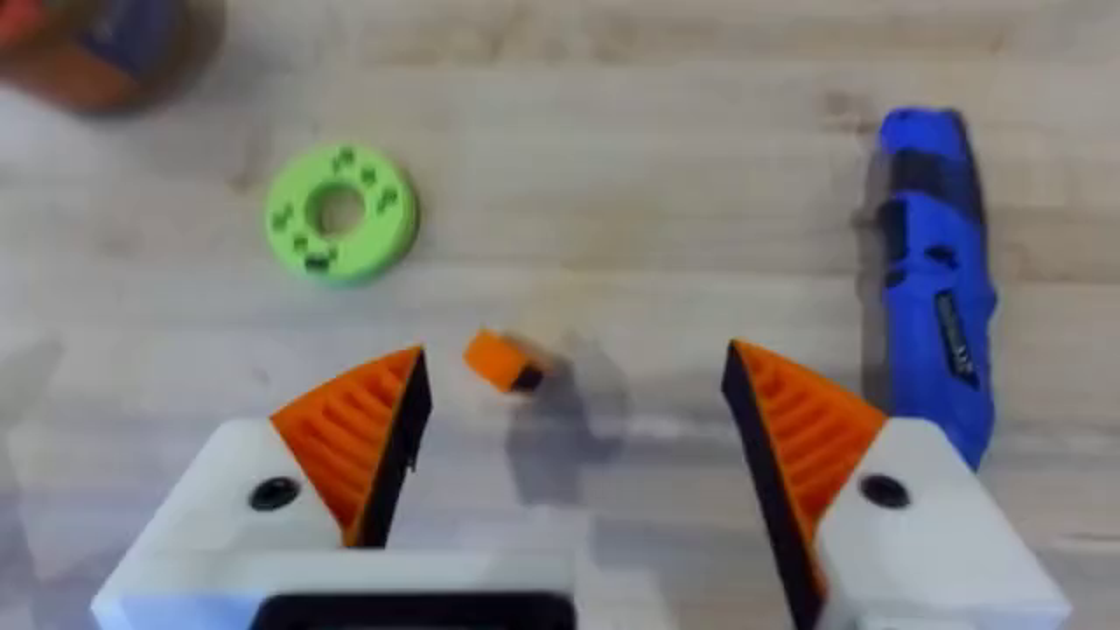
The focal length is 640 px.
For this image, determine the depth of the orange-brown bucket. (Unit: cm) Tell me briefly.
It's about 35.9 cm away.
Could you tell me the width of the bright green disc, in cm? Tell me briefly.
Around 9.0 cm, I'd say.
